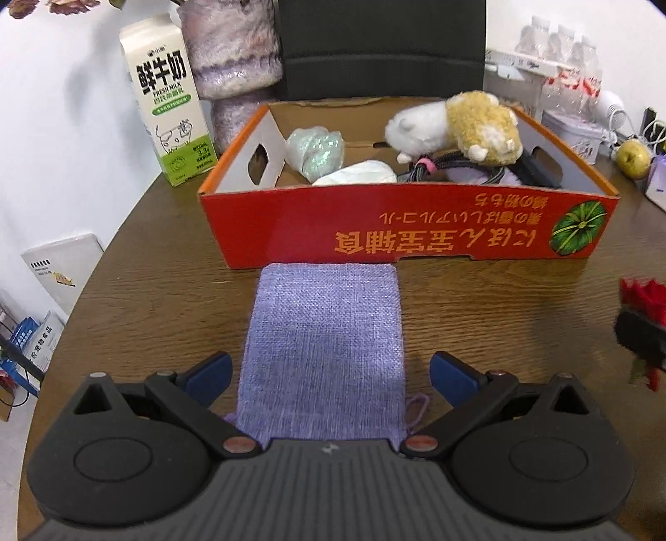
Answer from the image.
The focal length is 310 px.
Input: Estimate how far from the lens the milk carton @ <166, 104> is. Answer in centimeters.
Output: Approximately 29.5cm.
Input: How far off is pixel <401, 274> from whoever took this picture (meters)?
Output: It's roughly 0.223m from the lens.
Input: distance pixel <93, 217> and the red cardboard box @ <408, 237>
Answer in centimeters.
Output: approx 74.7cm
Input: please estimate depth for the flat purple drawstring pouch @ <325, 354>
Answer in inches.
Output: It's roughly 7.0in from the lens.
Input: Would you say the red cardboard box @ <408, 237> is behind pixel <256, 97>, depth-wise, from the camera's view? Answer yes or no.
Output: No.
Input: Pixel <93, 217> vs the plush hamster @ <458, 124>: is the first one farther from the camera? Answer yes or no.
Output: Yes.
